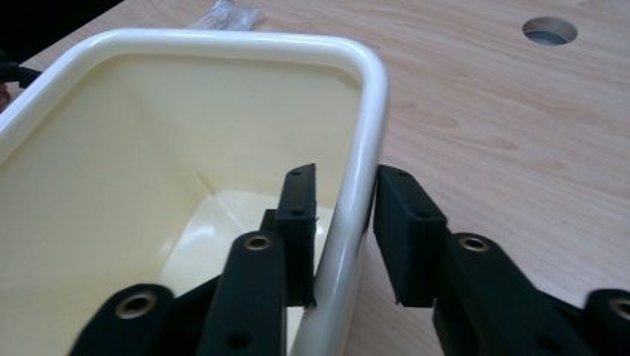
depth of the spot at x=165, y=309 About 54 mm.
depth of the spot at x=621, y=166 About 243 mm.
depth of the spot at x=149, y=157 About 215 mm.
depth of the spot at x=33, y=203 About 159 mm.
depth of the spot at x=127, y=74 About 182 mm.
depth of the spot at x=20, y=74 About 350 mm.
